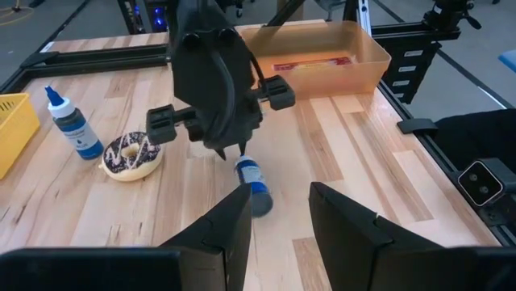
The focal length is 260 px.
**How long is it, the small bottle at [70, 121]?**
around 11.6 cm

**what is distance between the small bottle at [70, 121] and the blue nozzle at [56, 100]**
around 3.1 cm

